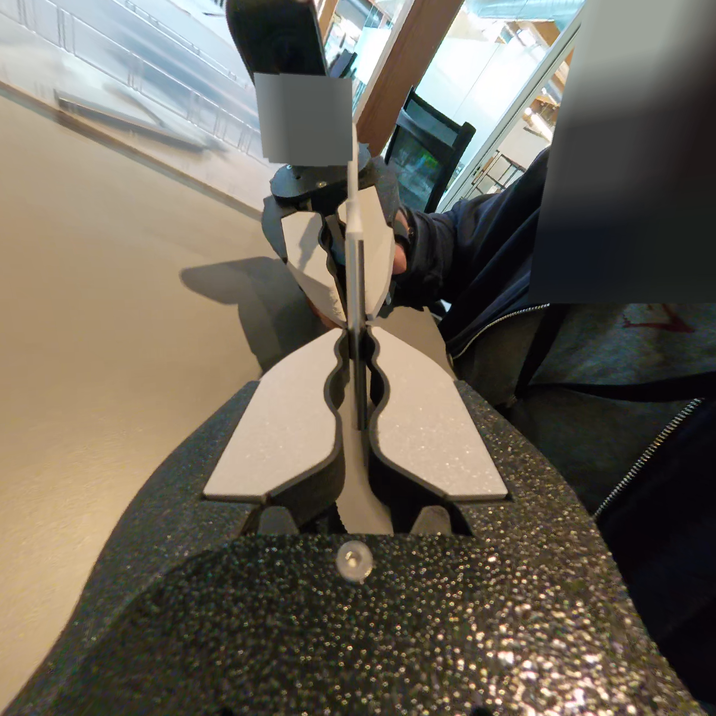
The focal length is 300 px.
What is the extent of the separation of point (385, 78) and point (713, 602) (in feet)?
5.975

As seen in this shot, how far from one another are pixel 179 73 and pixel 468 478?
0.377 m

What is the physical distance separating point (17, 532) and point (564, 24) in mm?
4967

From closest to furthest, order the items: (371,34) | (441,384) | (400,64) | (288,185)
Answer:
(441,384) → (288,185) → (400,64) → (371,34)

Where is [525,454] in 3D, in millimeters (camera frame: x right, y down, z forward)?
(40, 23, 71)

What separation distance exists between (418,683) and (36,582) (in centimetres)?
13.5

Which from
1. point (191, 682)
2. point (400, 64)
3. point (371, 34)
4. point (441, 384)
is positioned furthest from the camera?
point (371, 34)

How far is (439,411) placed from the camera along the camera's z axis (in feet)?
0.273

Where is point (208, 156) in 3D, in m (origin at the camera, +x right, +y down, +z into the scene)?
(-0.154, -0.208, 0.309)

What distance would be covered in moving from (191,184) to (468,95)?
4094 mm

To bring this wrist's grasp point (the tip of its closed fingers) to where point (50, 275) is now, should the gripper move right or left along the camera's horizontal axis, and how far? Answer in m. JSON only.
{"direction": "left", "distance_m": 0.174}

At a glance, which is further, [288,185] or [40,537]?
[288,185]

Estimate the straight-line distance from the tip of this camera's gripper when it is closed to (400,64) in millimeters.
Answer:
1746

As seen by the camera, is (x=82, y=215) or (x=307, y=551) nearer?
(x=307, y=551)

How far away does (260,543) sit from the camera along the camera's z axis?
5.1 centimetres

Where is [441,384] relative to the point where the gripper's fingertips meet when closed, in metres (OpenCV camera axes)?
(0.027, 0.020, -0.049)

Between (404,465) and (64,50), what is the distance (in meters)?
0.410

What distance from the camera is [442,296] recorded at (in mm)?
435

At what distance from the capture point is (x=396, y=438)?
7.5cm

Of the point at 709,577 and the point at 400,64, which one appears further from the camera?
the point at 400,64

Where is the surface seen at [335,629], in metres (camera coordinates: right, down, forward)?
(-0.003, 0.038, 0.042)

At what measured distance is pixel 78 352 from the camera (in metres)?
0.152

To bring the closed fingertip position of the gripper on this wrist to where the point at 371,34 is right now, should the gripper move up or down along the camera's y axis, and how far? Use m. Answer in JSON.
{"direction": "up", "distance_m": 4.586}

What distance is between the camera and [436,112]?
98.1 cm

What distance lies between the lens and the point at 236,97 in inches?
10.75

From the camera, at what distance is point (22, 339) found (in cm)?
14.3

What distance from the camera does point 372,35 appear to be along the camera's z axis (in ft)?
13.962
